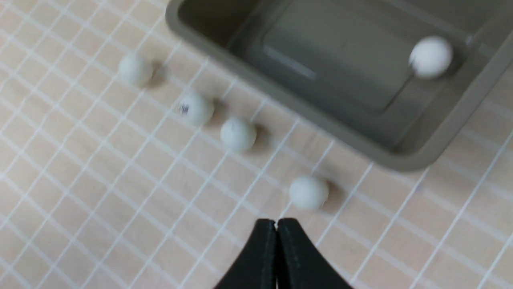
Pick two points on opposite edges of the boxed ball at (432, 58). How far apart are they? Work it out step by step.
Physical size: about 4.0 cm
Endpoints: (412, 49), (449, 66)
Apparent size = sqrt((449 - 412)^2 + (66 - 49)^2) = 41 px
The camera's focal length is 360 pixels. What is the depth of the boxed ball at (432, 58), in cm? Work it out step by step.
Distance = focal length * physical size / apparent size = 360 * 4.0 / 41 = 35.1 cm
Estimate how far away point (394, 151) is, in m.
0.379
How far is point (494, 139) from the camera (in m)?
0.368
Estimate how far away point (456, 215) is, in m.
0.359
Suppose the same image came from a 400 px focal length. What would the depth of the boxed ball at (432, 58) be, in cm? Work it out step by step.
Distance = focal length * physical size / apparent size = 400 * 4.0 / 41 = 39.0 cm
